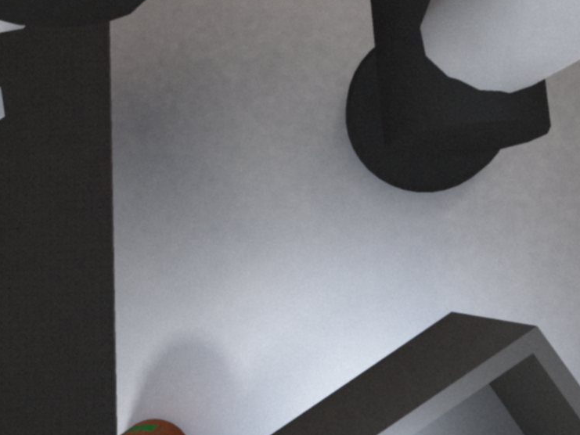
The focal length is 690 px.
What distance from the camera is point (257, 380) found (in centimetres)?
54.0

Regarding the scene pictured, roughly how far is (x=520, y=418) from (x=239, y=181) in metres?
0.27

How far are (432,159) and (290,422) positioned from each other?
0.743ft

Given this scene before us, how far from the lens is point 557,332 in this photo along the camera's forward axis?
0.53 metres

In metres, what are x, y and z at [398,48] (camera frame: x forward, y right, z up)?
(0.387, 0.061, 0.095)

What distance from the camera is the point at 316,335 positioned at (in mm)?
541

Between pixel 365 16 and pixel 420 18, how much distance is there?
198 millimetres

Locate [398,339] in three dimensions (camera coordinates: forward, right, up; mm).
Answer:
(538, 85, -95)

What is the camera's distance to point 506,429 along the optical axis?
524 millimetres

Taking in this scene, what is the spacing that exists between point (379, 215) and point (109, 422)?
32.16 inches

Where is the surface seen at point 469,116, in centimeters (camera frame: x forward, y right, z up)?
(36.2, 9.4, 5.3)

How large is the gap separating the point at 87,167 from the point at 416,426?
1021mm

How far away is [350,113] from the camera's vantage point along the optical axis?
20.64 inches

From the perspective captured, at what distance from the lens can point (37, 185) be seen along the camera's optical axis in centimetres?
123.1

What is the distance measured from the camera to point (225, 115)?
56.4cm

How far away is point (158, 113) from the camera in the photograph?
567 mm

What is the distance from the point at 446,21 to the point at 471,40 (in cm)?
2.1

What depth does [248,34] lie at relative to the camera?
1.870ft
